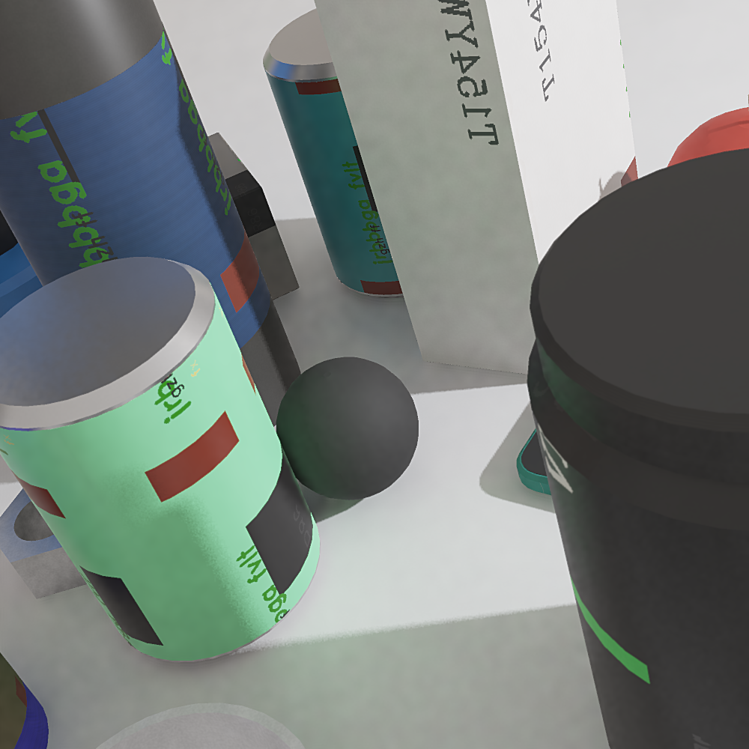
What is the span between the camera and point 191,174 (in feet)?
1.176

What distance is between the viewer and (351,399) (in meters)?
0.345

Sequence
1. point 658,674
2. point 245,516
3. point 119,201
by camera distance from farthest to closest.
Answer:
point 119,201 → point 245,516 → point 658,674

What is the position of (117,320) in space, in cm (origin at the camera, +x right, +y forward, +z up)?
(-7.1, 29.4, 1.5)

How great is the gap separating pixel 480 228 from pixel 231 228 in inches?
3.52

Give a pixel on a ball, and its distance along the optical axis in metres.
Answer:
[347, 428], 0.343 metres

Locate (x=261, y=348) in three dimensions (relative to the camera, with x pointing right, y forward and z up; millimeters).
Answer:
(-43, 404, 10)

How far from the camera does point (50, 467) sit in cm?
28.1

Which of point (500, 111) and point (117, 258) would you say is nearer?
point (500, 111)

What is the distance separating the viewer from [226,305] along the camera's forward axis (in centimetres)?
38.3

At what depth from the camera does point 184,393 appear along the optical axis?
0.282 meters

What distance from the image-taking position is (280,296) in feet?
1.603

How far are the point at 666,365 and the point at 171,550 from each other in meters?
0.175

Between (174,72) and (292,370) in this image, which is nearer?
(174,72)

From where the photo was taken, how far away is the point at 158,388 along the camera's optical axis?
27.5 cm

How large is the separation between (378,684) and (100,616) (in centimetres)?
10.8

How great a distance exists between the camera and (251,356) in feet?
1.310

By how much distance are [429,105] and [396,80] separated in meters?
0.013
